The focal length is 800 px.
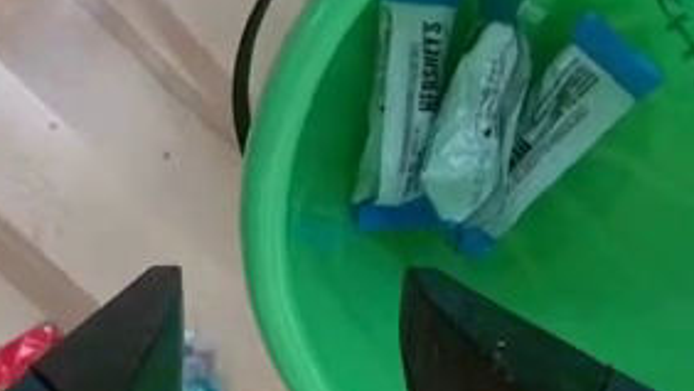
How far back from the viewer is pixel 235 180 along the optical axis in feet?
0.987

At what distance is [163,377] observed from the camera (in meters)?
0.087

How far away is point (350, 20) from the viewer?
0.157 meters

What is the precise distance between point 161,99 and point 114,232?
5.5cm

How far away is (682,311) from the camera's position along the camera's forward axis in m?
0.254

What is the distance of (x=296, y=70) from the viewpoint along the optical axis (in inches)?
6.24

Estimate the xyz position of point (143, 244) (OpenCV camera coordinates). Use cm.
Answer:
(-7.9, 1.9, 30.4)

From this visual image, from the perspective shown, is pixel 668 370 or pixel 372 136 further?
pixel 372 136

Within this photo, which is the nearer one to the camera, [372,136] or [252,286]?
[252,286]

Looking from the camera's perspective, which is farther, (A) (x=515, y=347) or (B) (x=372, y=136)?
(B) (x=372, y=136)

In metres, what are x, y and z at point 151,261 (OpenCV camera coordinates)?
(-0.077, 0.026, 0.306)

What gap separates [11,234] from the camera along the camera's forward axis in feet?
0.970

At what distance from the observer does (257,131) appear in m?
0.163

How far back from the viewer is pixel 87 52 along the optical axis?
28.0 cm

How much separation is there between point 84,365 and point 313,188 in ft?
0.611

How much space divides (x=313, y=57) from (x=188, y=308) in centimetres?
18.1

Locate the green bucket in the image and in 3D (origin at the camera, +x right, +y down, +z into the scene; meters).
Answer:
(611, 161), at (0.092, -0.012, 0.297)

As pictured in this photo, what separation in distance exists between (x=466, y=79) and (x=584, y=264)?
76mm
